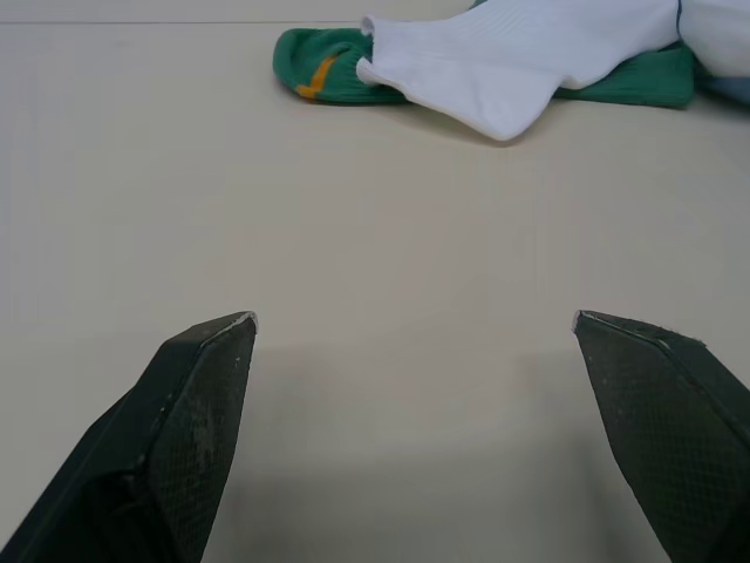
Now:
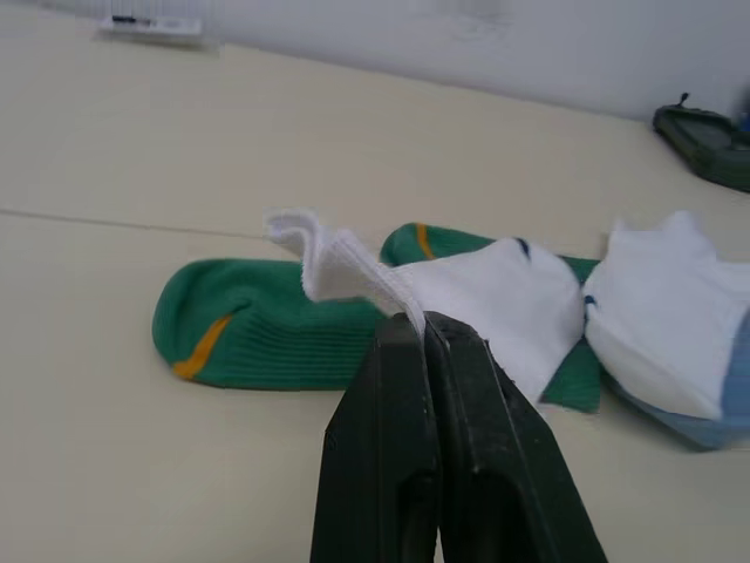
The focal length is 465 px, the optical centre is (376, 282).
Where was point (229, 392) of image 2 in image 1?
[344, 114]
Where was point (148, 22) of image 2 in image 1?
out of view
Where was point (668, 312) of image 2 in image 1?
out of view
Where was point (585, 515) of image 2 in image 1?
on the gripper
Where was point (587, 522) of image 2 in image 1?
on the gripper
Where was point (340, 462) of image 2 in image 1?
on the gripper
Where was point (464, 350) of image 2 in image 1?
on the gripper
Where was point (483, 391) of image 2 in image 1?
on the gripper
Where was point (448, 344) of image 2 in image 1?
on the gripper
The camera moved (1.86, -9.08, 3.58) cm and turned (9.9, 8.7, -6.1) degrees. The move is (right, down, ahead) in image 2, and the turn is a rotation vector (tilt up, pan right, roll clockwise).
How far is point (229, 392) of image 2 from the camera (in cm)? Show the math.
Match in image 1: (344, 114)
Lens distortion: small
Corrected for the turn = (344, 114) rotated by (-9.9, -8.7, 6.1) degrees = (288, 192)
Disparity in y = 192 - 392 = -200 px
Pixels from centre = 192 - 282 = -90 px
Depth = (focal length * move down - pixels from centre * move ahead) / disparity = (465 * (-9.08) - (-90) * 3.58) / (-200) = (-4222.2 - (-322.2)) / (-200) = -3900 / (-200) = 19.5 cm
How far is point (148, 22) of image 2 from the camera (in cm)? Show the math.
Match in image 1: out of view, so can't triangulate
Depth by eye: about 49.6 cm
